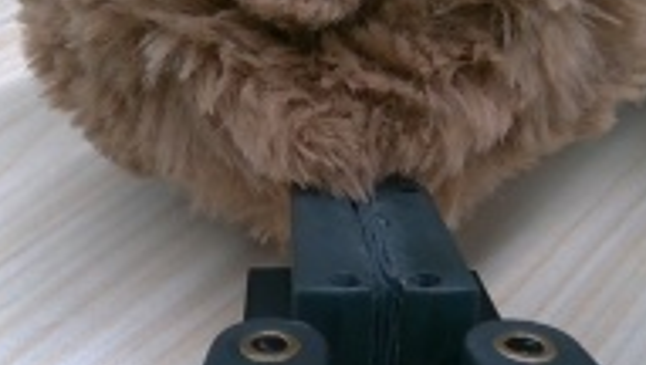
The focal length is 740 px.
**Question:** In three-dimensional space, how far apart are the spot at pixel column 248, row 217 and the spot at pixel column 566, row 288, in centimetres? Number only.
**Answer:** 7.3

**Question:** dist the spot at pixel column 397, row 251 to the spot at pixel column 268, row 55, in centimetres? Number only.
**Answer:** 3.4

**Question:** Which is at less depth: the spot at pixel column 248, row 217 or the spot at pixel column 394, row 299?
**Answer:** spot at pixel column 394, row 299

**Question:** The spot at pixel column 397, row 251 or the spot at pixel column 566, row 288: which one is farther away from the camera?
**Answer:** spot at pixel column 566, row 288

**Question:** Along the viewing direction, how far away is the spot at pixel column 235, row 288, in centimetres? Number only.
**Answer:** 16.2

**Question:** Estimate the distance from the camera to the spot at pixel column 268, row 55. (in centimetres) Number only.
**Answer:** 10.3

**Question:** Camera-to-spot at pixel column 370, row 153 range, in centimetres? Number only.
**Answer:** 10.8

